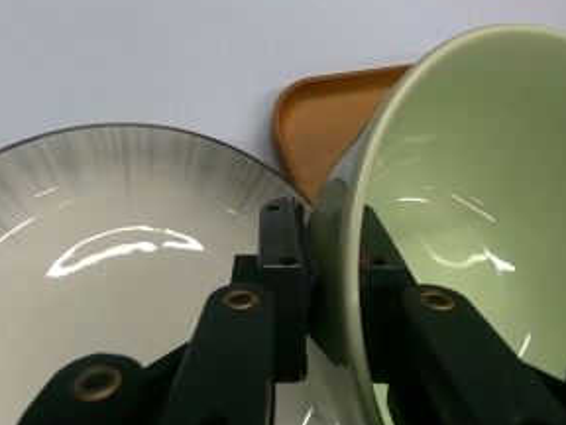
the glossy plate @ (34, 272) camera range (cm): 16
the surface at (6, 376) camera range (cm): 15
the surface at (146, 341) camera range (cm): 17
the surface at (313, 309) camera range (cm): 9
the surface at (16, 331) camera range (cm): 16
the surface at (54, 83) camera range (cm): 20
